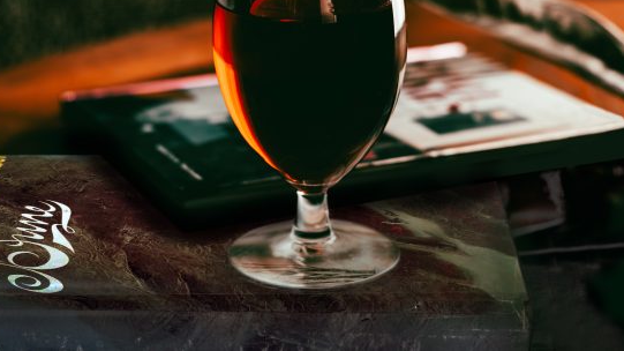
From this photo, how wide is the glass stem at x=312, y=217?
around 0.5 inches
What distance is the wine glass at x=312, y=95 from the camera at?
around 23.6 inches
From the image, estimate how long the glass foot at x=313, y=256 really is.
around 2.6 inches
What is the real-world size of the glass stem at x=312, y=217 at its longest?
around 0.7 inches
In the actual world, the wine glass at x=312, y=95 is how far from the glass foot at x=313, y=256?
around 2.9 inches
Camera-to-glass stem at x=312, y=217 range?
around 25.5 inches
